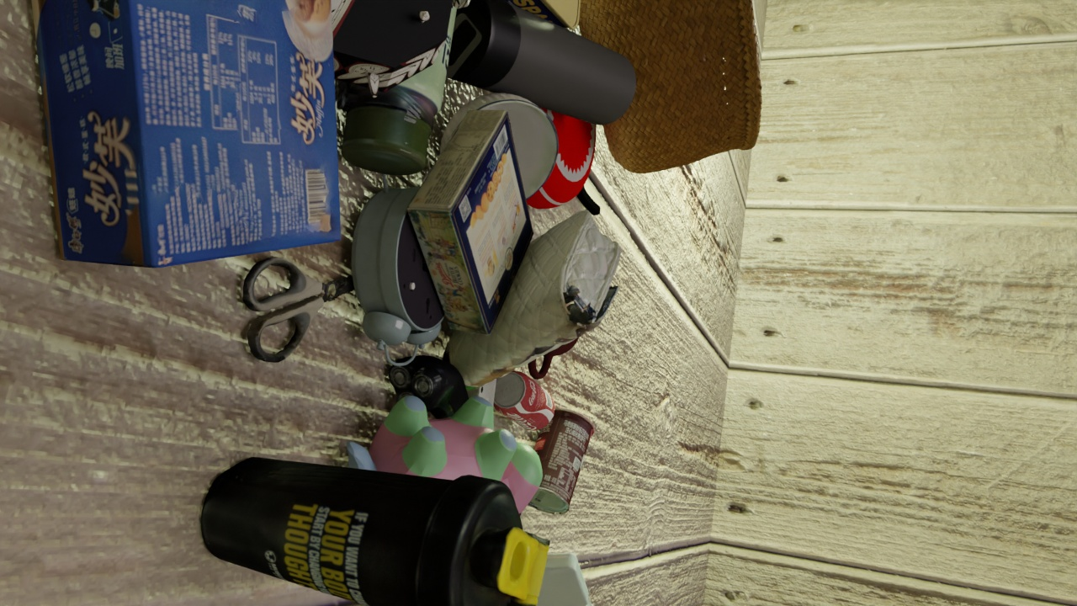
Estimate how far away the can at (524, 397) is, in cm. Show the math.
Opposite edges: (495, 383), (553, 416)
Actual size ≈ 7.9 cm
Size in the image = √((553 - 495)² + (416 - 383)²) = 67 px
Focal length ≈ 770 px
Distance = focal length × actual size / size in the image = 770 × 7.9 / 67 = 90.8 cm
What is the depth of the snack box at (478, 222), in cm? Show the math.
Opposite edges: (450, 138), (491, 331)
Actual size ≈ 17.5 cm
Size in the image = √((491 - 450)² + (331 - 138)²) = 197 px
Distance = focal length × actual size / size in the image = 770 × 17.5 / 197 = 68.4 cm
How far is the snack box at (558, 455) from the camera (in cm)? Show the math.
Opposite edges: (572, 411), (541, 511)
Actual size ≈ 13.7 cm
Size in the image = √((572 - 541)² + (511 - 411)²) = 105 px
Distance = focal length × actual size / size in the image = 770 × 13.7 / 105 = 100.5 cm
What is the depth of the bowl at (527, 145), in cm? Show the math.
Opposite edges: (454, 115), (552, 169)
Actual size ≈ 11.1 cm
Size in the image = √((552 - 454)² + (169 - 115)²) = 112 px
Distance = focal length × actual size / size in the image = 770 × 11.1 / 112 = 76.3 cm
